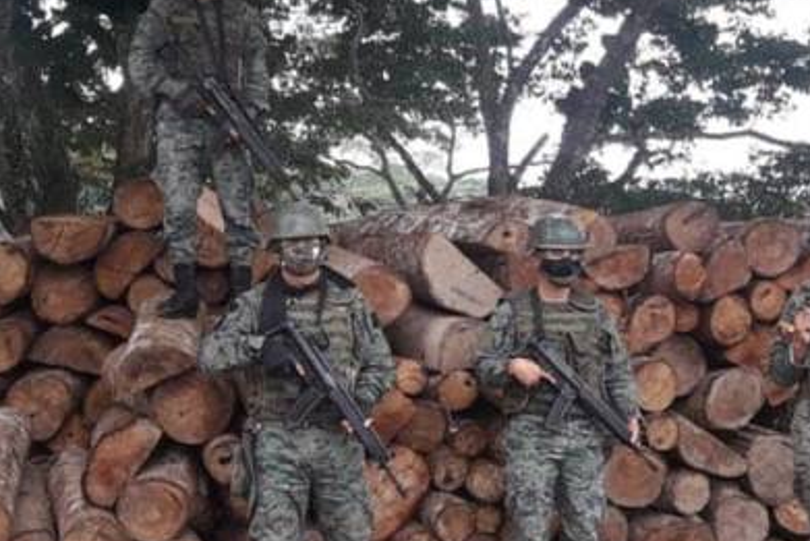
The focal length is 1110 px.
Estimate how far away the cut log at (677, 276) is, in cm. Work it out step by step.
Edges: (648, 276), (707, 276)
Real span ≈ 32.4 cm
Apparent span = 707 − 648 = 59 px
Depth = focal length × real span / apparent span = 1110 × 32.4 / 59 = 609.6 cm
